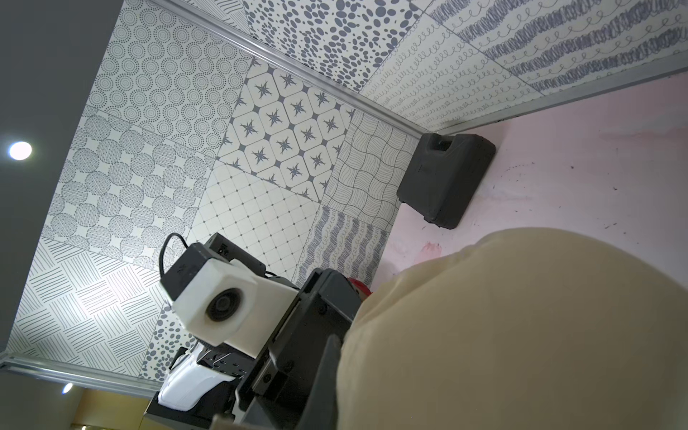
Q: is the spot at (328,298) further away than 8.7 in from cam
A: No.
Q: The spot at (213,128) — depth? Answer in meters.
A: Approximately 0.704 m.
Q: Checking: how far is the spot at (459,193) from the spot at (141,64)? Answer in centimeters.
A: Approximately 87.0 cm.
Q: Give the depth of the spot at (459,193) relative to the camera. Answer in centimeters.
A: Approximately 50.3 cm.
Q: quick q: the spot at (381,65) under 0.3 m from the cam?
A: No.
